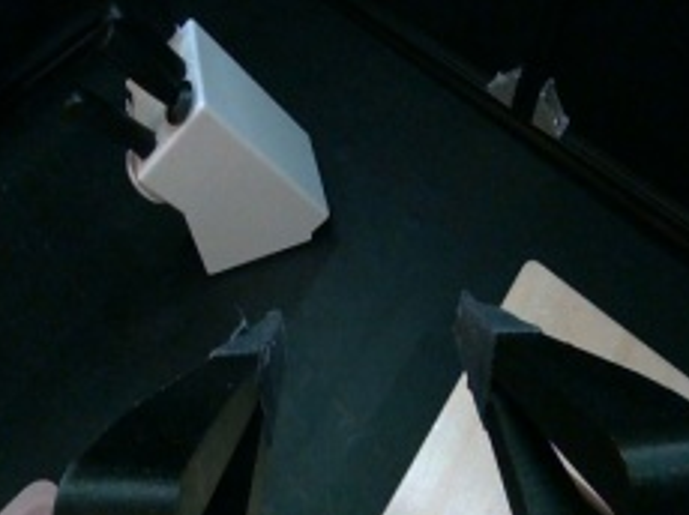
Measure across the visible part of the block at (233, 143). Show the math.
Real size ≈ 9.4 cm
Edges: (172, 205), (273, 103)
Size in the image = √((273 − 172)² + (205 − 103)²) = 144 px
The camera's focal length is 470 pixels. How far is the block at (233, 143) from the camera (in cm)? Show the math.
Distance = focal length × real size ÷ size in the image = 470 × 9.4 ÷ 144 = 30.7 cm
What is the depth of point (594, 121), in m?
0.36
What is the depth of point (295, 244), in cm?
35.2
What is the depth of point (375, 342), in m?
0.33
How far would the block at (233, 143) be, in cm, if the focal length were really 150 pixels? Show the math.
Distance = focal length × real size ÷ size in the image = 150 × 9.4 ÷ 144 = 9.8 cm
